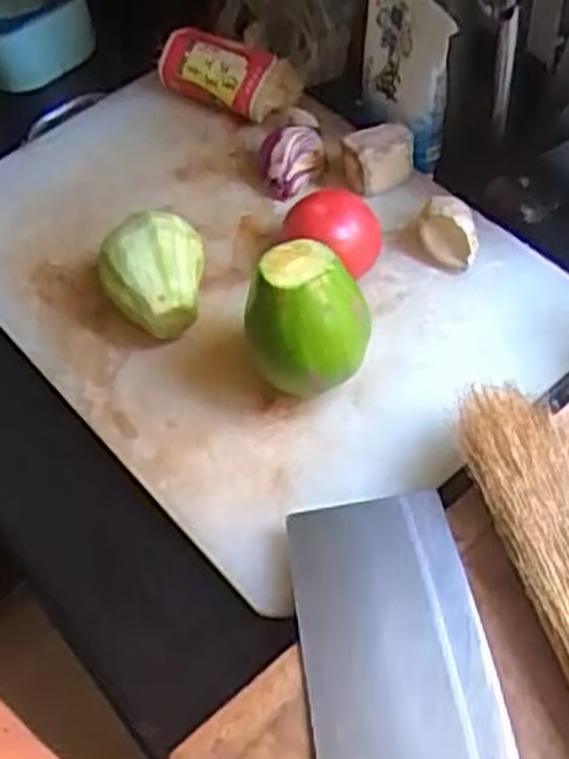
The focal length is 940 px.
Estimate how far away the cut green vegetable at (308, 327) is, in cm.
64.0
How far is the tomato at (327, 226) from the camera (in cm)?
73.1
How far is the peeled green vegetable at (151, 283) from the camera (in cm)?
70.4
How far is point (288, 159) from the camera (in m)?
0.77
